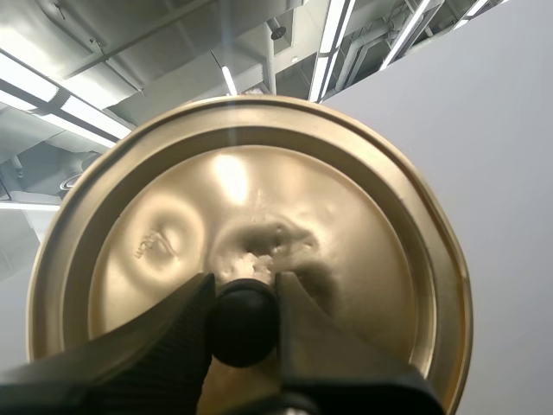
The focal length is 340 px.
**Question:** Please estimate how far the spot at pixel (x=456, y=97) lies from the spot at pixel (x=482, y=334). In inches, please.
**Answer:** 10.8 inches

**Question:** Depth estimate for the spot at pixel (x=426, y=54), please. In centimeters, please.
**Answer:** 40.6 centimeters

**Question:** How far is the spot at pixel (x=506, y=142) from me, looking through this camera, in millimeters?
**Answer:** 392 millimeters

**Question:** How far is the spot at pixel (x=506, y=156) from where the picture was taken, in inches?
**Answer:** 15.4 inches

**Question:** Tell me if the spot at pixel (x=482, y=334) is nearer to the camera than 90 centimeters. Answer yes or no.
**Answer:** Yes

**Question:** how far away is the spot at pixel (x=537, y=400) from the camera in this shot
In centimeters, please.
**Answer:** 35.9 centimeters

